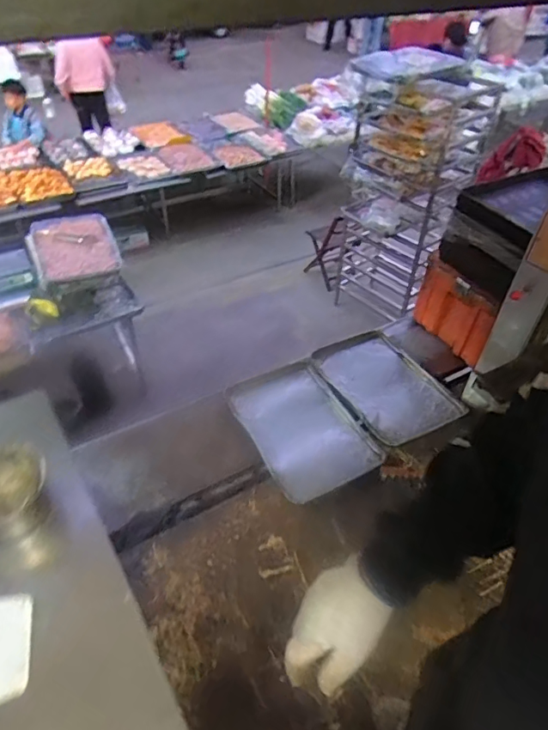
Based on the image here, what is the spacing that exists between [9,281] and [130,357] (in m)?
0.69

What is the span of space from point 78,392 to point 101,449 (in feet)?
3.32

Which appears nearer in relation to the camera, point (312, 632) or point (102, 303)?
point (312, 632)

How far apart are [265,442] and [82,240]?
4.745 feet

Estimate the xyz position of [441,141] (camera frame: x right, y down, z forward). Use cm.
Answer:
(81.8, -109.0, 244.5)

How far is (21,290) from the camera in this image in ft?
7.78

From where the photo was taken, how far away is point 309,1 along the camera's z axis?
35.41 inches

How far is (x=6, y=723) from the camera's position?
560 millimetres

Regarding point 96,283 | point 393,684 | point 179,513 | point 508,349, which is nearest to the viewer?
point 393,684

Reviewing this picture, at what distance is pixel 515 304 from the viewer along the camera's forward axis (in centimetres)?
159.1

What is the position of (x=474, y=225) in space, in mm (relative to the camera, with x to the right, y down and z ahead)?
(721, -502, 1806)

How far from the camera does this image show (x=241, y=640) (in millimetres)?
1291

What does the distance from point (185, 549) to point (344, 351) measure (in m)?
0.99

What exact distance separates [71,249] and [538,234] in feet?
6.45

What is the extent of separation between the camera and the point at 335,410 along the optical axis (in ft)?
5.94

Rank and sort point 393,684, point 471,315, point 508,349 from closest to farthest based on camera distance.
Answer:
point 393,684 < point 508,349 < point 471,315

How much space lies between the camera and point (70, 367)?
2.64m

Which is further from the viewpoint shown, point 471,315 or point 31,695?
point 471,315

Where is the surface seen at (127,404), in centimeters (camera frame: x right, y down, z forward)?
(-79.7, 21.3, 273.2)

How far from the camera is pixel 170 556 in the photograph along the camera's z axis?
4.791 feet

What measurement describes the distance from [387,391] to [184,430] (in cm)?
77.9

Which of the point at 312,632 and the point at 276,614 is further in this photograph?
the point at 276,614

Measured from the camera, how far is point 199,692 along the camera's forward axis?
46.91 inches
